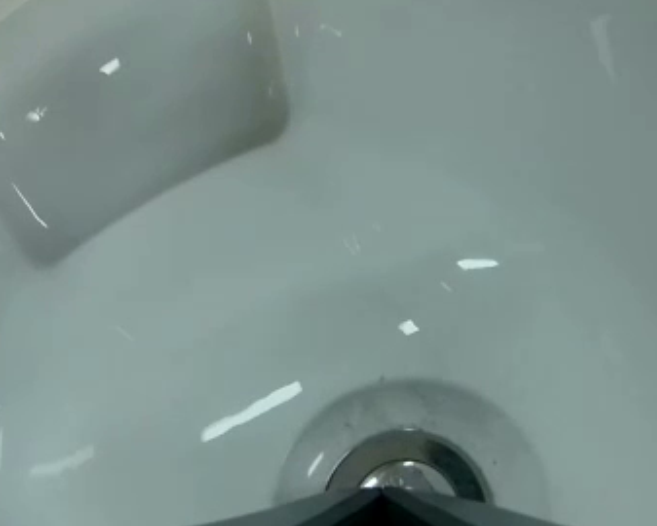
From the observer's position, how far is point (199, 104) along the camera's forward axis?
1.420 ft

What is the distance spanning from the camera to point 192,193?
0.39 m

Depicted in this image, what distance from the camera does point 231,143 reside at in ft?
1.36

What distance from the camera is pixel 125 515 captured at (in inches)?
8.09

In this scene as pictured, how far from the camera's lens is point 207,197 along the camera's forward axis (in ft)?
1.25

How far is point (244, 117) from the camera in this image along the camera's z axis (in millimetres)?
430

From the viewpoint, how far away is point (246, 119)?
16.80 inches

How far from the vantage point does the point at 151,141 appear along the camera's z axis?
1.414 ft
